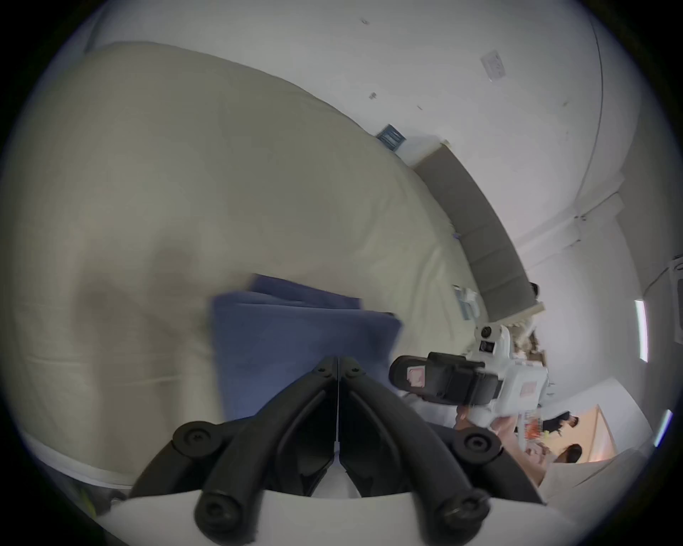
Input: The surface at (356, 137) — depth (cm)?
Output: 70.8cm.
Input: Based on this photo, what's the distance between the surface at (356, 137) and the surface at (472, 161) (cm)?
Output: 129.5cm.
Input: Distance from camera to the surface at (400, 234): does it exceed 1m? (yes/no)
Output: No.
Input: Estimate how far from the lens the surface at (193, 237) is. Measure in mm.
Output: 172mm.
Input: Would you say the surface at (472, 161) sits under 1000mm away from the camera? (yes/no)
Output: No.
